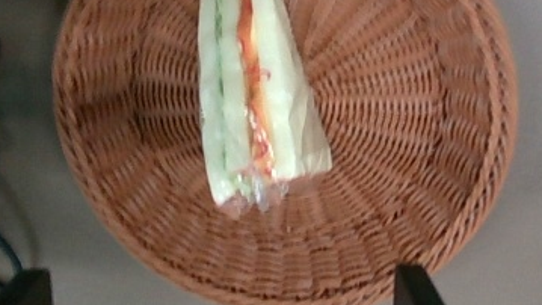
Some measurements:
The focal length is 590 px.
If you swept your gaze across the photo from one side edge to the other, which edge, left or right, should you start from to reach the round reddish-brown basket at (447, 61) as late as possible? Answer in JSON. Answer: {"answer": "left"}
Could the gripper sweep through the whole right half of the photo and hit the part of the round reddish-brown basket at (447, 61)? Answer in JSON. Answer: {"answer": "yes"}
